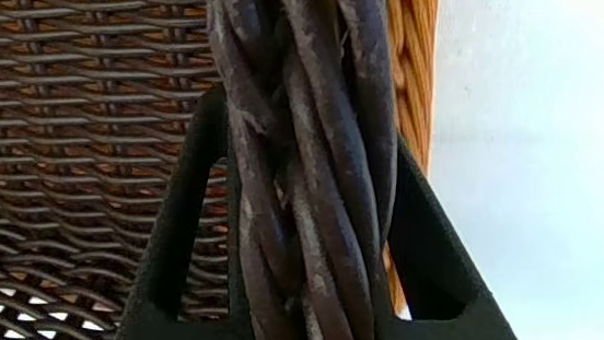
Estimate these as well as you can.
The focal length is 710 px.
Query: the camera and the point at (562, 270) more than 72 cm apart?
Result: No
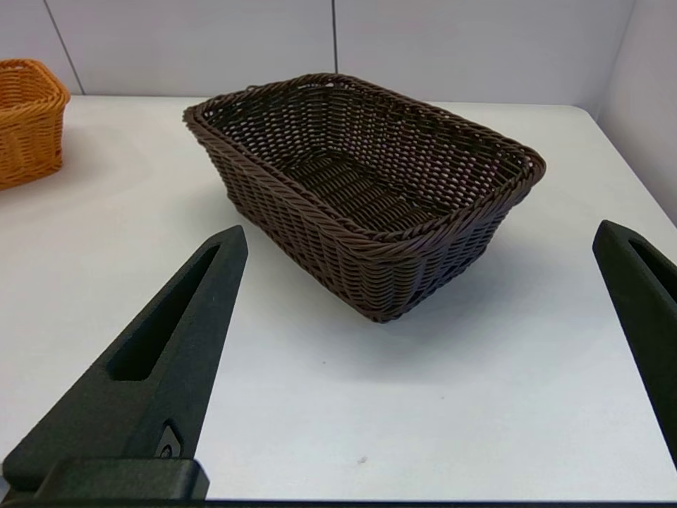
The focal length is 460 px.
Query: the camera and the point at (546, 114) more than 100 cm apart?
Result: No
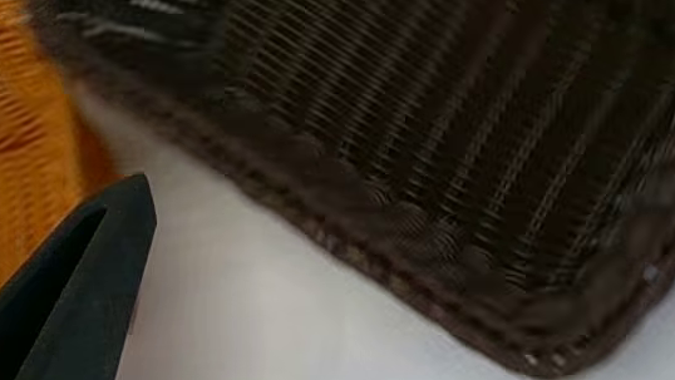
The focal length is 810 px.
Query: the camera and the point at (3, 65) more than 20 cm apart?
Result: Yes
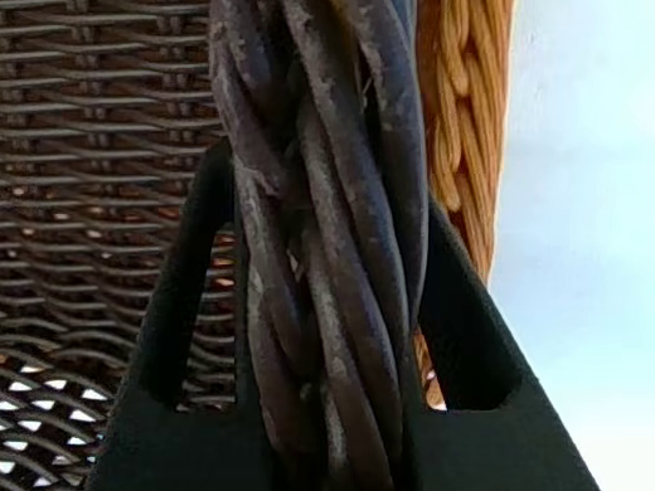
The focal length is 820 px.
Query: the camera and the point at (641, 324) more than 21 cm apart?
Result: Yes
